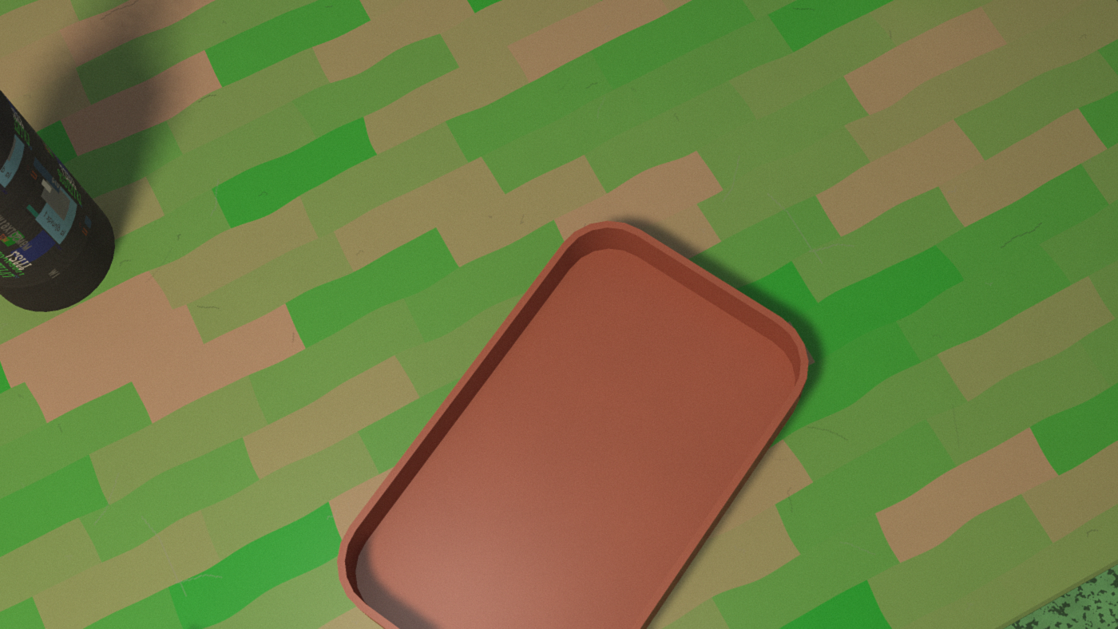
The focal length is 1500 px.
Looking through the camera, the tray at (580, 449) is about 0.828 m away.
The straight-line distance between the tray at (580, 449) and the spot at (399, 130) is 0.227 m.
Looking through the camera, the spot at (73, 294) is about 0.866 m away.
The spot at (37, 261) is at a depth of 0.817 m.
